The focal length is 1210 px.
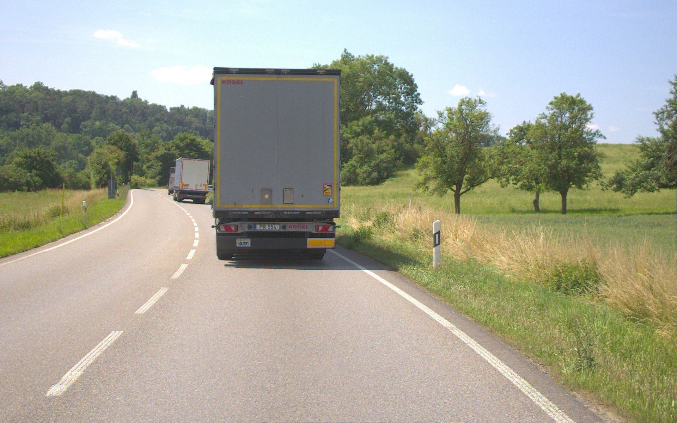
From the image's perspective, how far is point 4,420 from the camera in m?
8.07

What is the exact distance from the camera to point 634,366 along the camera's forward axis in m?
10.4

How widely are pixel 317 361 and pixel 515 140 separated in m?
58.9

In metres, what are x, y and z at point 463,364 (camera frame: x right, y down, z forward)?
(1.14, 1.40, 10.80)

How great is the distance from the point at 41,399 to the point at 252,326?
16.9 ft

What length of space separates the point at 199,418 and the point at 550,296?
8960 mm

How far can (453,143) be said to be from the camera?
61.9m

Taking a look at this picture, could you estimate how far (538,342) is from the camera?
1225 centimetres

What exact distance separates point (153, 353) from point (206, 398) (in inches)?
104

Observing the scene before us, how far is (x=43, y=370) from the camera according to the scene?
10184mm

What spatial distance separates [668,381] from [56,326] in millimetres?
7032

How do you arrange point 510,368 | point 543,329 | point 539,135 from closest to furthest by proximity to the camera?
point 510,368 → point 543,329 → point 539,135

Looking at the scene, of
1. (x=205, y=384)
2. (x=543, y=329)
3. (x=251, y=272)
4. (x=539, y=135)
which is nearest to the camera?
(x=205, y=384)

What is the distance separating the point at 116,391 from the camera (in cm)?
928

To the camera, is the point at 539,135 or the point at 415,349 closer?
the point at 415,349

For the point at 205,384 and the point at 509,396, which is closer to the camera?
the point at 509,396

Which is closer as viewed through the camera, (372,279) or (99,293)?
(99,293)

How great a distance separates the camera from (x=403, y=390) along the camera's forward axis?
30.8 ft

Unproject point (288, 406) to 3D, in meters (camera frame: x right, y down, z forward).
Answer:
(-0.34, 1.42, 8.66)

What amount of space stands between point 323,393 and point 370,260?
17.2 meters

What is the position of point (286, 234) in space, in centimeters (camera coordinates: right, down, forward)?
(-108, 60, 2651)

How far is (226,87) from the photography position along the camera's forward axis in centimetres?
2309

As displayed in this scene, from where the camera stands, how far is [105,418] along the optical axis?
8051 millimetres
